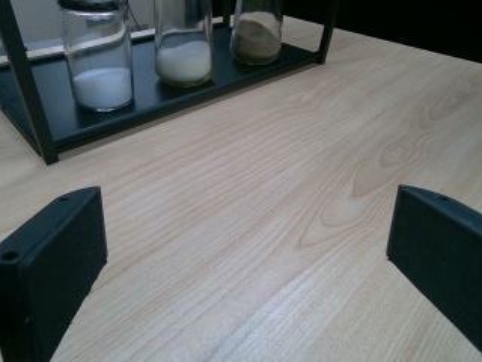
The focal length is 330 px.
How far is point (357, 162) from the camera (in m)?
0.28
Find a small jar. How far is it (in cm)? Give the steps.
Position in the image: (97, 33)
Edge pixels: (66, 57), (130, 51)
Span in the image = √((130 - 66)² + (57 - 51)²) = 64 px
True span ≈ 5.8 cm
Depth = focal length × true span / span in the image = 330 × 5.8 / 64 = 29.9 cm
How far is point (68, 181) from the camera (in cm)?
24.3
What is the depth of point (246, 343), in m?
0.15
